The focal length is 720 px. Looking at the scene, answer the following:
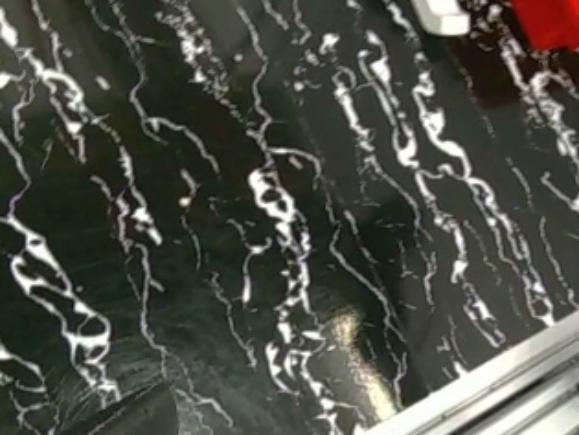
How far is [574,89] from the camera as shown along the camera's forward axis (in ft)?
2.272

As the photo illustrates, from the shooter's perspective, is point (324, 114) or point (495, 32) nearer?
point (324, 114)

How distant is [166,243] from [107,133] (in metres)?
0.083

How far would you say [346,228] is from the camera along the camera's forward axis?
1.787 ft

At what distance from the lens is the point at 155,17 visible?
550mm

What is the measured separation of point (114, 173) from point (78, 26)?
0.350 ft

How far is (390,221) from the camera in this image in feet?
1.838

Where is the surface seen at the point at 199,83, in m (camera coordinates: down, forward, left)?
(-0.094, 0.543, 0.062)

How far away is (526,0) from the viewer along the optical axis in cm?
67.8

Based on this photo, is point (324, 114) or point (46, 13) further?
point (324, 114)

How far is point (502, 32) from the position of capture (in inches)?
26.78

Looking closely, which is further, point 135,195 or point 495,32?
point 495,32

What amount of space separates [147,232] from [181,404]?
0.115 meters

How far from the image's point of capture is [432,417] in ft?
1.687

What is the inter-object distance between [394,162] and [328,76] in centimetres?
8.5

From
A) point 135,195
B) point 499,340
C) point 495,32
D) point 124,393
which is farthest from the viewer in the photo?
point 495,32

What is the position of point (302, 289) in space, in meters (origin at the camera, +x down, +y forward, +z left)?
(0.051, 0.513, -0.010)

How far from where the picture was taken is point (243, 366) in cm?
47.8

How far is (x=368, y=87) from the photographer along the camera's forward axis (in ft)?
1.964

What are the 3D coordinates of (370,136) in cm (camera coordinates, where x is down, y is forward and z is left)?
(-6.4, 58.2, -6.6)

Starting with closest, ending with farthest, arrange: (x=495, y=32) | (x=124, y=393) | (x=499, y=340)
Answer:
1. (x=124, y=393)
2. (x=499, y=340)
3. (x=495, y=32)

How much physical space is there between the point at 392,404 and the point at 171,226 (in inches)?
7.79

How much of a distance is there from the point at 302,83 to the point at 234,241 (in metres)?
0.146
